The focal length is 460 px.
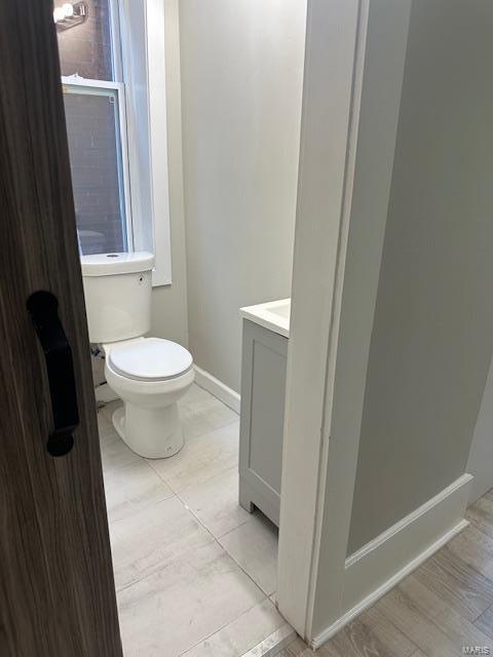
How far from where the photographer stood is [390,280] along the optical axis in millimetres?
1035

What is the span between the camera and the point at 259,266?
2.09 m

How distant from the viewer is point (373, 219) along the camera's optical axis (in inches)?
35.9

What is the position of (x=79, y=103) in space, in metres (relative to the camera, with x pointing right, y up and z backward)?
(-0.81, 1.09, -2.20)

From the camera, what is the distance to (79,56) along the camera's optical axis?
7.06ft

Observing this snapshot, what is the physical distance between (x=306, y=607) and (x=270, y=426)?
516 millimetres

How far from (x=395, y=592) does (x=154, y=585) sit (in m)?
0.75

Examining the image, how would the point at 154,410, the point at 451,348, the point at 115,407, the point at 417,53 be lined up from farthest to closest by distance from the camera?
the point at 115,407
the point at 154,410
the point at 451,348
the point at 417,53

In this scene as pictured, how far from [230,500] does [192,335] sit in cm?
113

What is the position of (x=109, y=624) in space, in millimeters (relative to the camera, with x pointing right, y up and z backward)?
(-215, -464, -714)

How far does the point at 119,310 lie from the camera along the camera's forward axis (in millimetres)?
2182

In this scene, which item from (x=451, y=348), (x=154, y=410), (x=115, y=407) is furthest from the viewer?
(x=115, y=407)

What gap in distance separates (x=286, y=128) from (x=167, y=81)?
31.1 inches

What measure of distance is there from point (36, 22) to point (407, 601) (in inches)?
63.8

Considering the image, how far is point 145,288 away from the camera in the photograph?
7.41ft

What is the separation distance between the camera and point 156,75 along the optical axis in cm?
218

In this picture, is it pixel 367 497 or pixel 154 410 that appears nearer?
pixel 367 497

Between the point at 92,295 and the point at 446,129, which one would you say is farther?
the point at 92,295

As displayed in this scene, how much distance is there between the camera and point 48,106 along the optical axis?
476 mm

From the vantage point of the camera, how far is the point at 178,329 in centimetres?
268

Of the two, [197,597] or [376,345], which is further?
[197,597]

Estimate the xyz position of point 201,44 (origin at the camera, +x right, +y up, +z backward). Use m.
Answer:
(-0.21, 1.31, -2.10)

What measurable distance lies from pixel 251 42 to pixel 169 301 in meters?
1.33
